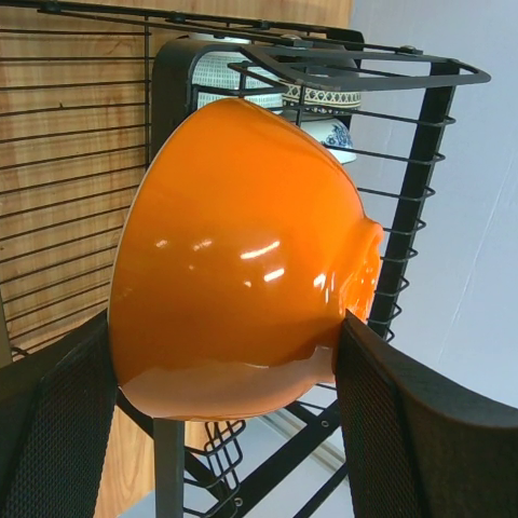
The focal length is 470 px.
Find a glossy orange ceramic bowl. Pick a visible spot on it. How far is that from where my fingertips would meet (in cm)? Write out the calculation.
Where the fingertips would meet: pixel (228, 317), depth ≈ 14.9 cm
Glossy orange ceramic bowl: pixel (242, 259), depth ≈ 11.3 cm
Ahead = object depth - fingertip depth = 11.3 - 14.9 = -3.6 cm
Right of the fingertips ≈ 0.5 cm
Down from the fingertips ≈ -1.9 cm
Straight-line distance = √(ahead² + right² + down²) = √((-3.6)² + 0.5² + (-1.9)²) = 4.1 cm
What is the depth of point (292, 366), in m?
0.095
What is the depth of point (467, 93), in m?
0.526
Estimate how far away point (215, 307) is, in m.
0.113
